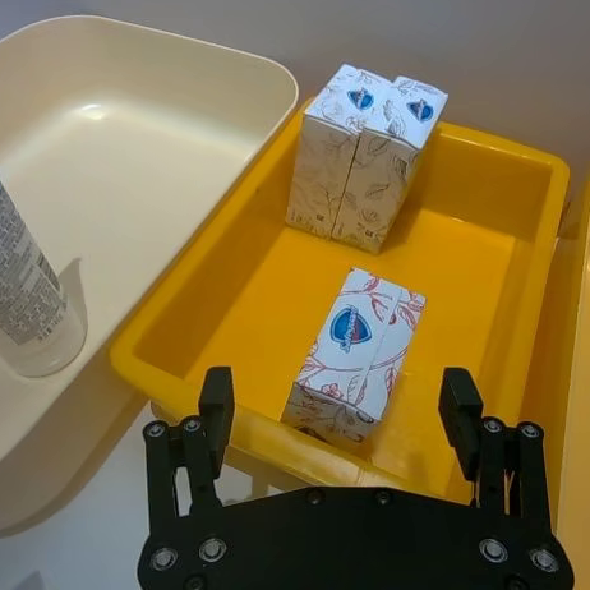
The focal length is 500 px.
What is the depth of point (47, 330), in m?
0.275
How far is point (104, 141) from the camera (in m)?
0.430
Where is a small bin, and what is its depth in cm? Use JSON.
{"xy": [244, 299], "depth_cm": 33.1}
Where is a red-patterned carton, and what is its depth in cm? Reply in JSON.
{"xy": [344, 385], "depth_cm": 18.5}
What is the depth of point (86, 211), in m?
0.383
